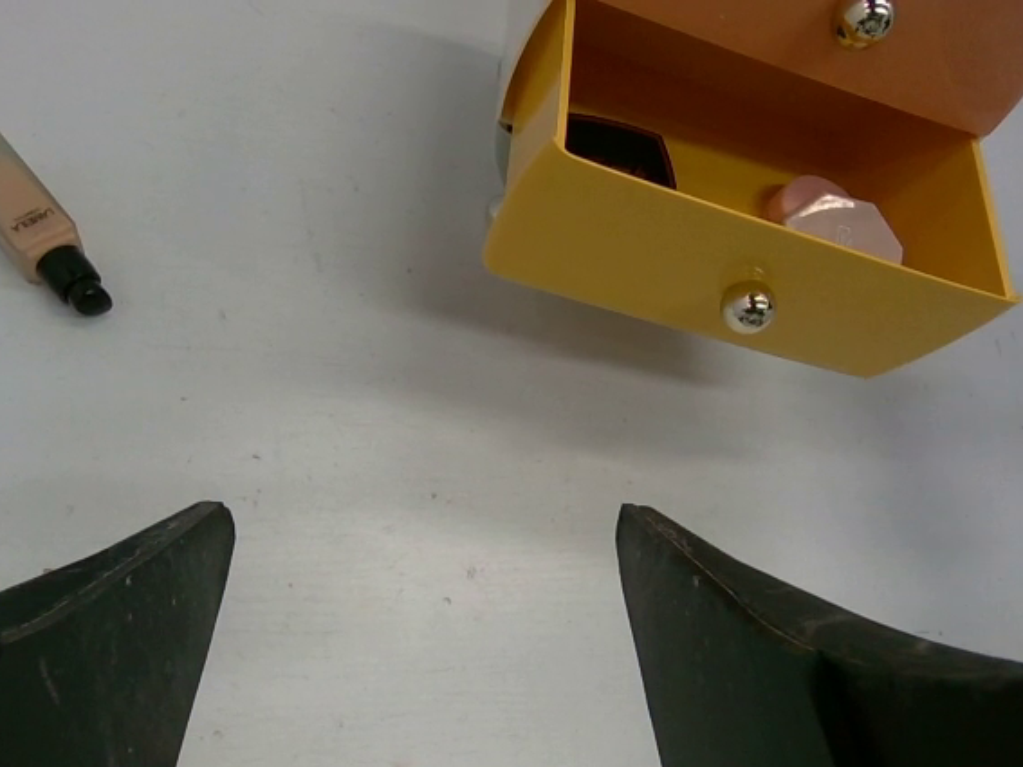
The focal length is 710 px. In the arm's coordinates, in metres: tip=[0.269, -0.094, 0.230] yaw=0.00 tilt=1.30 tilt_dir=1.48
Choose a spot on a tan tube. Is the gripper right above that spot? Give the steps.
Tan tube: pixel (24, 221)
Spot straight below the gripper: (299, 642)
Error right in the picture ≈ -0.152 m
Error up in the picture ≈ 0.183 m
Picture right, in the arm's axes = (cos(yaw), sin(yaw)) = (cos(0.00), sin(0.00)) = (1.000, 0.000)
Picture up, in the arm's axes = (-sin(yaw), cos(yaw)) = (0.000, 1.000)
Move = error right * picture right + error up * picture up = -0.152 * (1.000, 0.000) + 0.183 * (0.000, 1.000) = (-0.152, 0.183) m
Goal = tip + move = (0.269, -0.094) + (-0.152, 0.183) = (0.117, 0.089) m
Distance to move = sqrt((-0.152)^2 + 0.183^2) = 0.238 m
Lined up (within 0.02 m)? 0.238 >= 0.02, so no
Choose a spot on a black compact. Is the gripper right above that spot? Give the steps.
Black compact: pixel (623, 148)
Spot straight below the gripper: (299, 642)
Error right in the picture ≈ 0.119 m
Error up in the picture ≈ 0.220 m
Picture right, in the arm's axes = (cos(yaw), sin(yaw)) = (cos(0.00), sin(0.00)) = (1.000, 0.000)
Picture up, in the arm's axes = (-sin(yaw), cos(yaw)) = (0.000, 1.000)
Move = error right * picture right + error up * picture up = 0.119 * (1.000, 0.000) + 0.220 * (0.000, 1.000) = (0.119, 0.220) m
Goal = tip + move = (0.269, -0.094) + (0.119, 0.220) = (0.388, 0.126) m
Distance to move = sqrt(0.119^2 + 0.220^2) = 0.250 m
Lined up (within 0.02 m)? 0.250 >= 0.02, so no
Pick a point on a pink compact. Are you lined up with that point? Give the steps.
Pink compact: pixel (830, 213)
Spot straight below the gripper: (299, 642)
Error right in the picture ≈ 0.212 m
Error up in the picture ≈ 0.186 m
Picture right, in the arm's axes = (cos(yaw), sin(yaw)) = (cos(0.00), sin(0.00)) = (1.000, 0.000)
Picture up, in the arm's axes = (-sin(yaw), cos(yaw)) = (0.000, 1.000)
Move = error right * picture right + error up * picture up = 0.212 * (1.000, 0.000) + 0.186 * (0.000, 1.000) = (0.212, 0.186) m
Goal = tip + move = (0.269, -0.094) + (0.212, 0.186) = (0.481, 0.092) m
Distance to move = sqrt(0.212^2 + 0.186^2) = 0.282 m
Lined up (within 0.02 m)? 0.282 >= 0.02, so no
